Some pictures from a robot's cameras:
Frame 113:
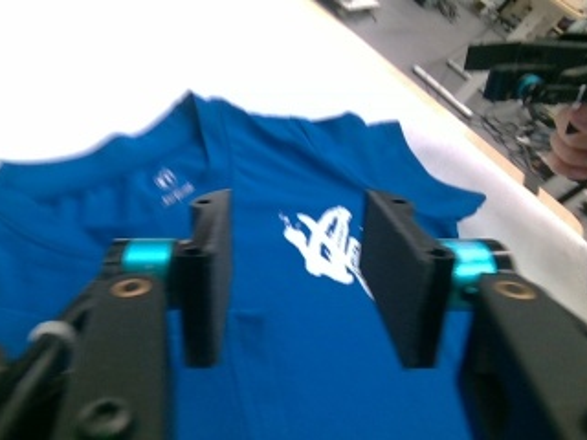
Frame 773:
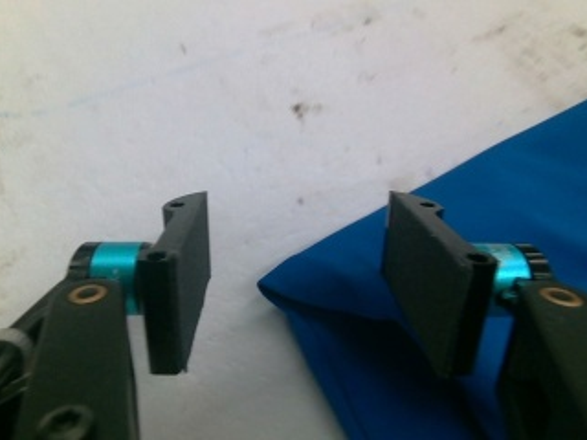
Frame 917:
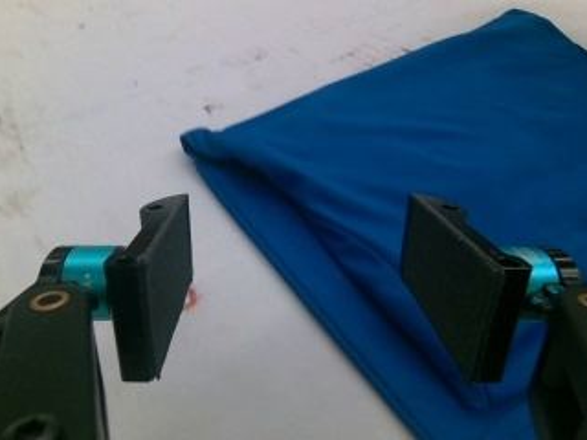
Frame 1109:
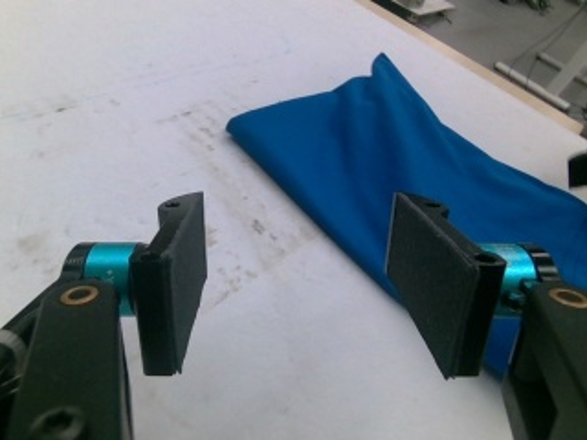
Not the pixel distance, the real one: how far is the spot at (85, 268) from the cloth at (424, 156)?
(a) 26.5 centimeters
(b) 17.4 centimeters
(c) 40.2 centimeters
(a) 26.5 centimeters
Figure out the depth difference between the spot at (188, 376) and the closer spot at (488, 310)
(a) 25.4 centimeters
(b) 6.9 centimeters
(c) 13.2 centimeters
(b) 6.9 centimeters
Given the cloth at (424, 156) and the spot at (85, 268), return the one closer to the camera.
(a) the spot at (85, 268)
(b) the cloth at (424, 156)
(a) the spot at (85, 268)
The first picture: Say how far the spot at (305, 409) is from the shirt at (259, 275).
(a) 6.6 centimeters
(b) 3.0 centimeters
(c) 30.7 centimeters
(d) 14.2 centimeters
(a) 6.6 centimeters
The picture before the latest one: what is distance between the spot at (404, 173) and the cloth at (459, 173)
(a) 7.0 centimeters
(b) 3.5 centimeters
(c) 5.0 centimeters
(b) 3.5 centimeters
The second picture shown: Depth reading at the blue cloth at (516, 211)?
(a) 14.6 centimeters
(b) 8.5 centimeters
(a) 14.6 centimeters
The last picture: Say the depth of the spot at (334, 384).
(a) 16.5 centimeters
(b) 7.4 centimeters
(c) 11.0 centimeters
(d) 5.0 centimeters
(a) 16.5 centimeters
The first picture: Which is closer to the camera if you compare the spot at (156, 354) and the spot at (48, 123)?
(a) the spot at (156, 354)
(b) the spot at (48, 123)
(a) the spot at (156, 354)
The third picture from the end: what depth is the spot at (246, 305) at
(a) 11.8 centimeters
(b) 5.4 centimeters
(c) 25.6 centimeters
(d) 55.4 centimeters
(a) 11.8 centimeters
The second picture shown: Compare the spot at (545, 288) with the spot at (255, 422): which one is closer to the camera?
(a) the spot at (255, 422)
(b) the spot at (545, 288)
(b) the spot at (545, 288)
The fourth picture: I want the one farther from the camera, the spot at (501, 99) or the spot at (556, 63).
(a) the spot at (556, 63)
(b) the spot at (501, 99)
(a) the spot at (556, 63)
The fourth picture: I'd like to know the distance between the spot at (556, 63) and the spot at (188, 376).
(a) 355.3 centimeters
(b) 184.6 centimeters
(a) 355.3 centimeters
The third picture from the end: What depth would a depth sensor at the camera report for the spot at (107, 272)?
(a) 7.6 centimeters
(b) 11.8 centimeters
(a) 7.6 centimeters
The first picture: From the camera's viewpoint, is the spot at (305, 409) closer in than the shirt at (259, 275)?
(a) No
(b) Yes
(b) Yes
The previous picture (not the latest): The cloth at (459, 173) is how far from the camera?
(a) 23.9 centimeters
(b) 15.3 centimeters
(a) 23.9 centimeters
